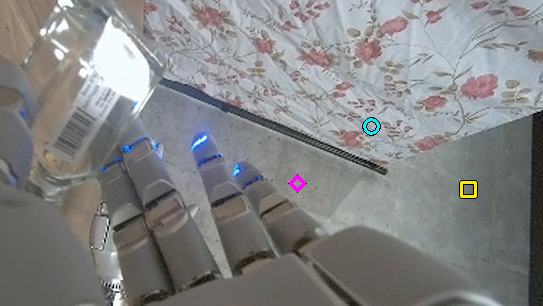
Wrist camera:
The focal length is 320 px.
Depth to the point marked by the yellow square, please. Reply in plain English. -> From the viewpoint of this photo, the point marked by the yellow square is 55.1 inches away.
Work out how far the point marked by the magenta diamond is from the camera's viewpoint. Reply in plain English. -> From the lens, the point marked by the magenta diamond is about 44.2 inches away.
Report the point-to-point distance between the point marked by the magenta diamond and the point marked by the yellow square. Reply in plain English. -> Between the point marked by the magenta diamond and the point marked by the yellow square, the distance is 27.0 inches.
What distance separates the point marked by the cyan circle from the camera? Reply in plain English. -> The depth of the point marked by the cyan circle is 38.3 inches.
